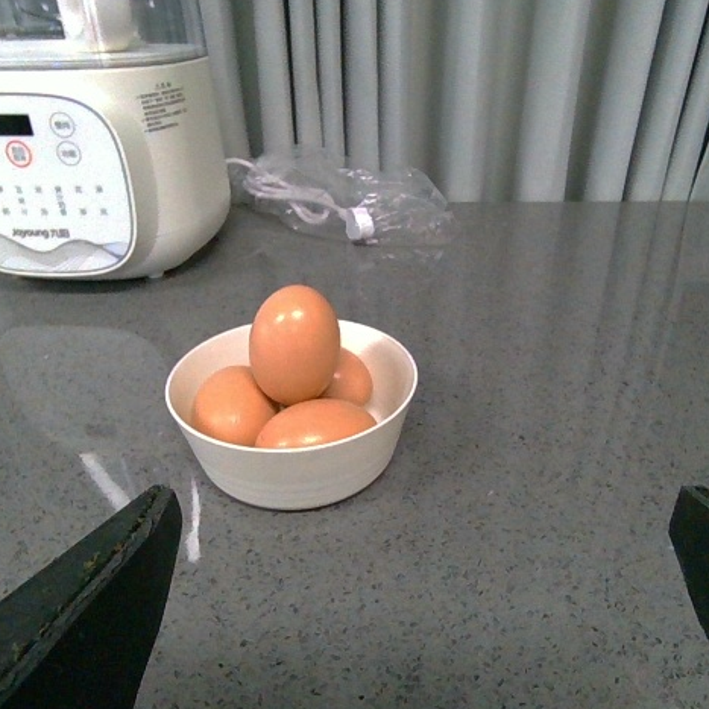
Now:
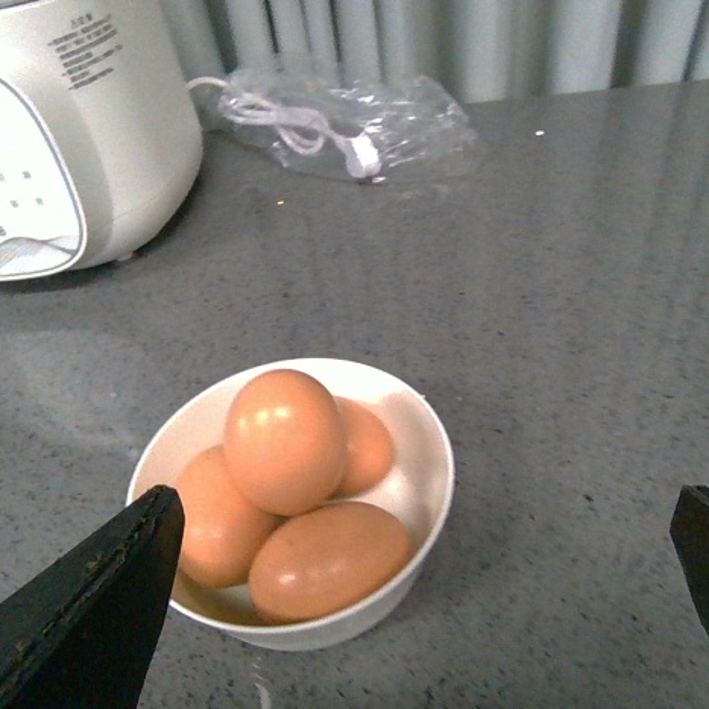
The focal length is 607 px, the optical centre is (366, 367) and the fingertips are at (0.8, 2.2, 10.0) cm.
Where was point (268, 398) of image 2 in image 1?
[286, 304]
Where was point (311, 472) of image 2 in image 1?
[312, 362]
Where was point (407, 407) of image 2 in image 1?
[385, 353]
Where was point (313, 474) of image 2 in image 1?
[313, 364]
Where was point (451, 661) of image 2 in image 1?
[407, 525]
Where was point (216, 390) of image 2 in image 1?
[236, 331]
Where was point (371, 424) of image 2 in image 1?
[355, 364]
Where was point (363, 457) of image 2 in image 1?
[347, 386]
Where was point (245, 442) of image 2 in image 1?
[264, 337]
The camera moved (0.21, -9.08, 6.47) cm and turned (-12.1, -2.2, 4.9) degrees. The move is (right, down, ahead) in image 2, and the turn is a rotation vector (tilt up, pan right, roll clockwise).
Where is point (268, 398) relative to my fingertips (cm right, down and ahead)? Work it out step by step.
Match in image 1: (286, 304)
Lens distortion: small
Corrected for the turn = (286, 304) rotated by (12.1, 2.2, -4.9) degrees = (296, 177)
Parallax in y = 177 − 398 = -221 px
Pixels from centre = 177 − 367 = -190 px
Depth = (focal length × move down − pixels from centre × move ahead) ÷ parallax = (607 × (-9.08) − (-190) × 6.47) ÷ (-221) = (-5511.56 − (-1229.3)) ÷ (-221) = -4282.26 ÷ (-221) = 19.4 cm
Right of the camera = (x − centre x) × depth ÷ focal length = (268 − 366) × 19.4 ÷ 607 = -3.1 cm
Down from the camera = (y − centre y) × depth ÷ focal length = (398 − 367) × 19.4 ÷ 607 = 1.0 cm
From the fingertips = (right, down, depth) − fingertips = (-3.1, 1.0, 19.4) − (0.8, 2.2, 10.0) = (-3.9, -1.2, 9.4) cm
If I closed now, would that point be between the fingertips? no
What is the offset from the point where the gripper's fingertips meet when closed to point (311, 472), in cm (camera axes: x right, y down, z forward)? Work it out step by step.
Match in image 1: (312, 362)
Lens distortion: small
Corrected for the turn = (312, 362) rotated by (12.1, 2.2, -4.9) degrees = (329, 236)
Parallax in y = 236 − 472 = -236 px
Pixels from centre = 236 − 367 = -131 px
Depth = (focal length × move down − pixels from centre × move ahead) ÷ parallax = (607 × (-9.08) − (-131) × 6.47) ÷ (-236) = (-5511.56 − (-847.57)) ÷ (-236) = -4663.99 ÷ (-236) = 19.8 cm
Right of the camera = (x − centre x) × depth ÷ focal length = (311 − 366) × 19.8 ÷ 607 = -1.8 cm
Down from the camera = (y − centre y) × depth ÷ focal length = (472 − 367) × 19.8 ÷ 607 = 3.4 cm
From the fingertips = (right, down, depth) − fingertips = (-1.8, 3.4, 19.8) − (0.8, 2.2, 10.0) = (-2.6, 1.2, 9.8) cm
If I closed now, would that point be between the fingertips? no
